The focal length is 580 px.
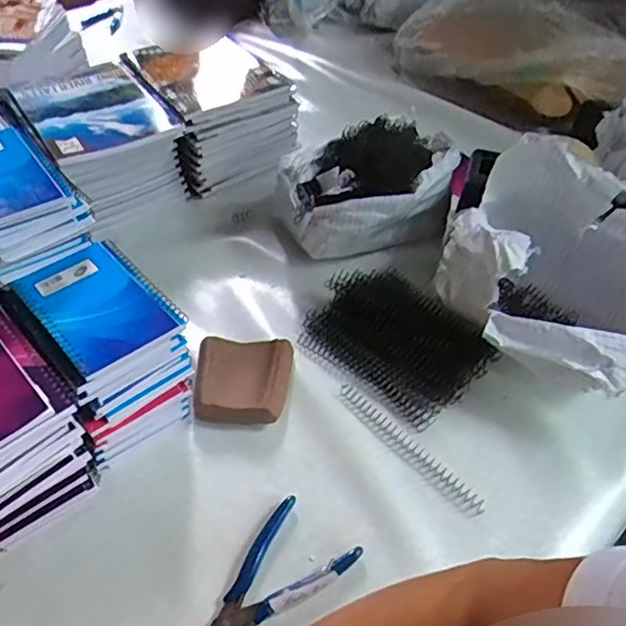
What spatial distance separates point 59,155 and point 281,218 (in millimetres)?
260

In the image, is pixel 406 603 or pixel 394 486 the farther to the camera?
pixel 394 486

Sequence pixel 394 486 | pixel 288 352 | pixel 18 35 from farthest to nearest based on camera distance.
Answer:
pixel 18 35 → pixel 288 352 → pixel 394 486

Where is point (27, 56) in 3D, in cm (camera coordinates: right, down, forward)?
(-39.8, -35.7, 78.7)

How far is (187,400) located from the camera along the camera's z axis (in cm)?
50.2

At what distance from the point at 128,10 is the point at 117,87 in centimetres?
59.6

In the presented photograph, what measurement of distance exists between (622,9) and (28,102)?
2.841 ft

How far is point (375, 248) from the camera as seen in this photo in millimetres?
676

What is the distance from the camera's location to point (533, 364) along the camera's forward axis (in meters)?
0.517

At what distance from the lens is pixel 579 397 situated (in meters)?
0.547

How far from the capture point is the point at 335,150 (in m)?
0.658

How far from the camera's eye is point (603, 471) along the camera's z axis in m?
0.513

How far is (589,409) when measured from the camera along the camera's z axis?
54.6 cm

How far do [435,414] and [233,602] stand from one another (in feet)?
0.775

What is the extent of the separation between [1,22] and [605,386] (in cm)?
92.5

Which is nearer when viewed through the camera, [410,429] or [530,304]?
[410,429]

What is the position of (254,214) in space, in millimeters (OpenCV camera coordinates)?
(-73, -121, 709)

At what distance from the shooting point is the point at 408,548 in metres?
0.447

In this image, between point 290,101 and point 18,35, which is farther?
point 18,35

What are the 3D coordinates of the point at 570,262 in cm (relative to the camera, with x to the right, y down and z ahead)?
(26.4, -5.2, 61.2)

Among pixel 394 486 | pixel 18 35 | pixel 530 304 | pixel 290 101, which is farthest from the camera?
pixel 18 35

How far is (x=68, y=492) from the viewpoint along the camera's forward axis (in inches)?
17.18

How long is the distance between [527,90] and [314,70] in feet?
1.205
